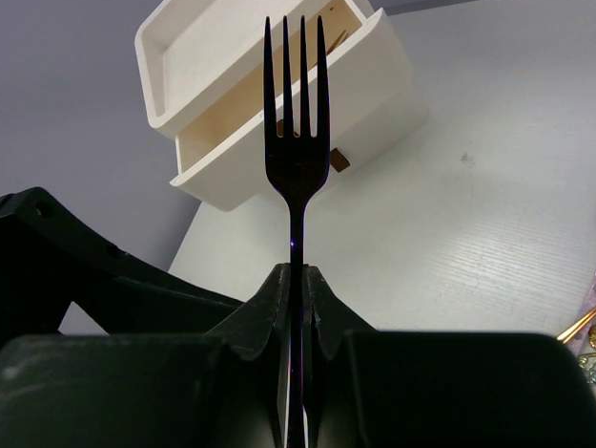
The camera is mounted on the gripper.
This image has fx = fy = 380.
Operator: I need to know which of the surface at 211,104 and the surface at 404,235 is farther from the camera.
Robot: The surface at 404,235.
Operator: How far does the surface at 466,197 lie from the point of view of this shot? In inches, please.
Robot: About 17.4 inches.
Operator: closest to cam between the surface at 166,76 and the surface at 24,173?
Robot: The surface at 166,76.
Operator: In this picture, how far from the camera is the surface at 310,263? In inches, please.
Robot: It's roughly 21.2 inches from the lens.
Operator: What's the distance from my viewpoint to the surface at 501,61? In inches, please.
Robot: About 19.0 inches from the camera.
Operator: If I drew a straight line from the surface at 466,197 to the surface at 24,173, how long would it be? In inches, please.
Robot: That's roughly 24.7 inches.
